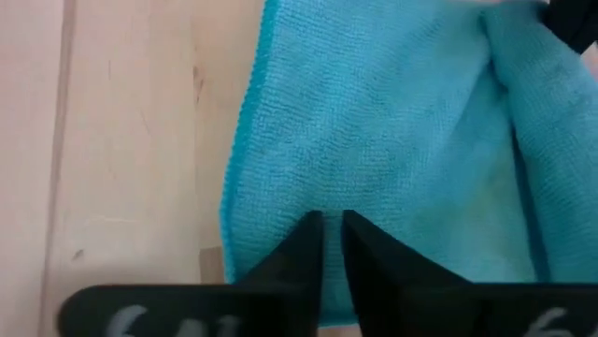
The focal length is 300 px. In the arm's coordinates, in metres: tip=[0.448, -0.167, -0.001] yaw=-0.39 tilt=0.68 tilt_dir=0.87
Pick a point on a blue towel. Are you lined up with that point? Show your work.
Blue towel: pixel (418, 121)
Spot straight below the gripper: (328, 224)
Offset right in the image: about 0.039 m
Offset up in the image: about 0.043 m
Image right, in the arm's axes = (cos(yaw), sin(yaw)) = (cos(-0.39), sin(-0.39)) = (0.925, -0.380)
Image up, in the arm's axes = (-sin(yaw), cos(yaw)) = (0.380, 0.925)
Move = offset right * image right + offset up * image up = 0.039 * (0.925, -0.380) + 0.043 * (0.380, 0.925) = (0.052, 0.025) m
New position = tip + move = (0.448, -0.167) + (0.052, 0.025) = (0.500, -0.142) m
Distance to move = sqrt(0.052^2 + 0.025^2) = 0.058 m
Lined up (within 0.02 m)? 0.058 >= 0.02, so no
